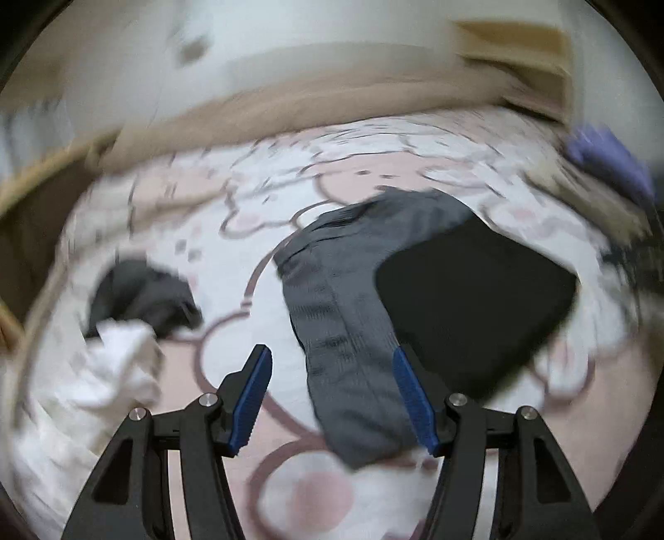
Question: How far is the folded black garment located at (477, 299) from where the picture was taken?
Answer: 18.3 cm

Question: Calculate the distance from the folded black garment located at (477, 299) to the grey ribbed garment located at (345, 316).
Answer: 11.2 cm

Question: Which object, the grey ribbed garment located at (345, 316) or the surface at (371, 84), has more distance to the camera?
Answer: The surface at (371, 84)

Question: depth from camera for the surface at (446, 118)
Answer: 77.9 cm

